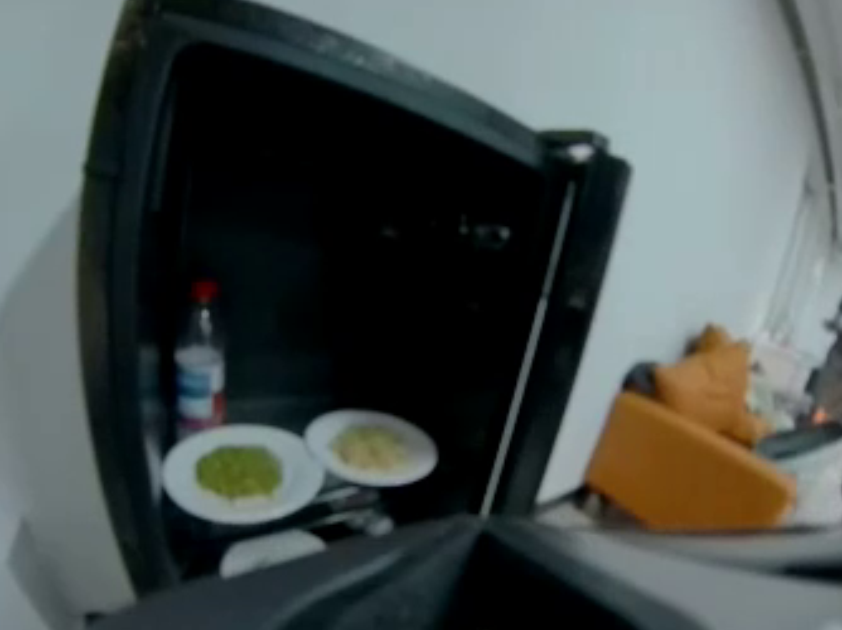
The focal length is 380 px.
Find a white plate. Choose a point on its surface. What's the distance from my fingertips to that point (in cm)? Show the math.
Where the fingertips would meet: at (504, 509), depth ≈ 11.0 cm
White plate: at (419, 452), depth ≈ 43.0 cm
Ahead = object depth − fingertip depth = 43.0 − 11.0 = 32.0 cm
Right of the fingertips ≈ -7.7 cm
Down from the fingertips ≈ 8.4 cm
Straight-line distance = √(ahead² + right² + down²) = √(32.0² + (-7.7)² + 8.4²) = 34.0 cm
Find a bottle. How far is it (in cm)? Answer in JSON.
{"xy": [202, 371], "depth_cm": 41.0}
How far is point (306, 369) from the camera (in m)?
0.558
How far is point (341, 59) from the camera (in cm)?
19.6
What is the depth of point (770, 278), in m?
2.419
